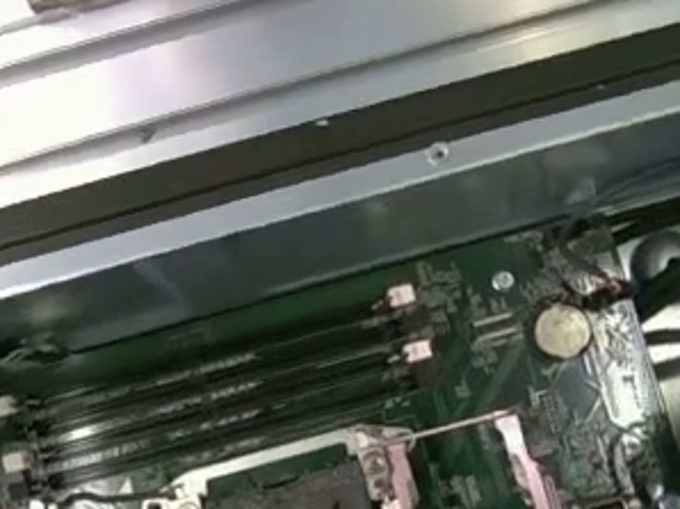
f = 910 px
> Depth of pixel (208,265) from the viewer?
Its depth is about 0.267 metres.
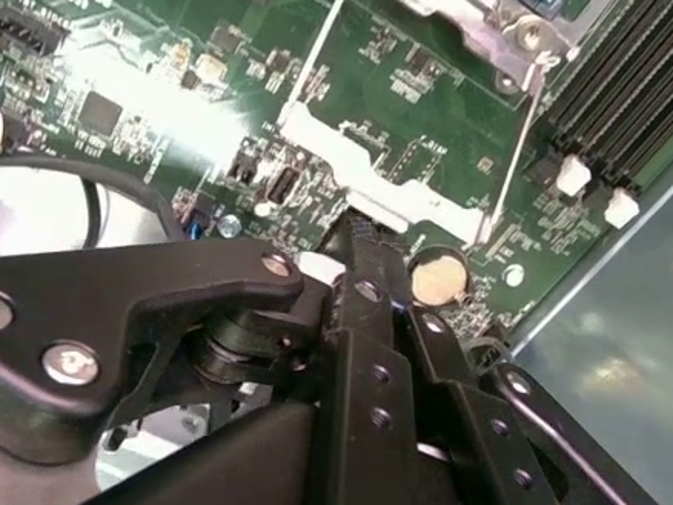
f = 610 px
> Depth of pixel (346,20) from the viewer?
Its depth is about 0.176 metres.
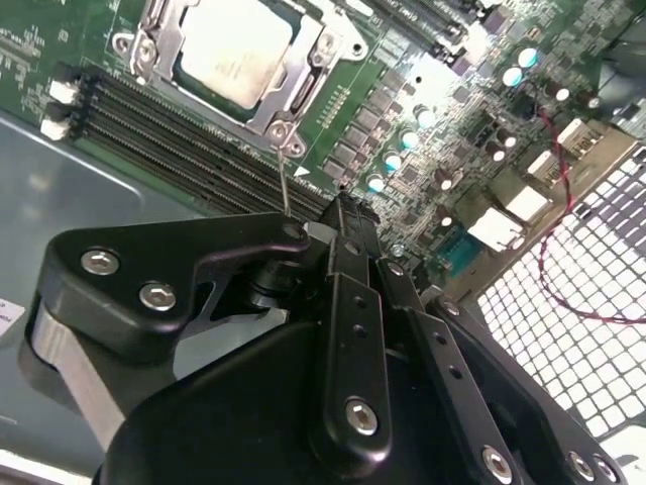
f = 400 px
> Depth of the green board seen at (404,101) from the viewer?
Its depth is about 0.193 metres.
